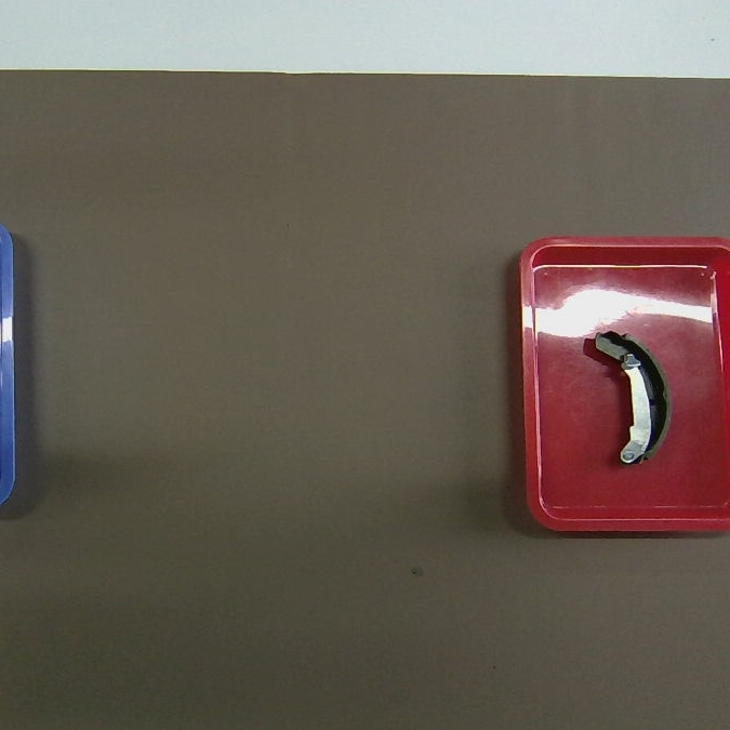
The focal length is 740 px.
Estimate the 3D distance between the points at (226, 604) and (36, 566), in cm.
21.9
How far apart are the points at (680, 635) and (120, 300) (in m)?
0.739
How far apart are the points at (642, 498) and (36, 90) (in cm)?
85.8
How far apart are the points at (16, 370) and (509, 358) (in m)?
0.567
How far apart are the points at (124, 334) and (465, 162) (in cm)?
45.5
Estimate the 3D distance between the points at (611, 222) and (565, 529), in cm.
36.7
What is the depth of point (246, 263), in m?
0.878
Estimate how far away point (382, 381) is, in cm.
85.4
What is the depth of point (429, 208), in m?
0.885
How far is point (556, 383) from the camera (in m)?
0.853
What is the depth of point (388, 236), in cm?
88.0
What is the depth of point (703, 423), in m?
0.848
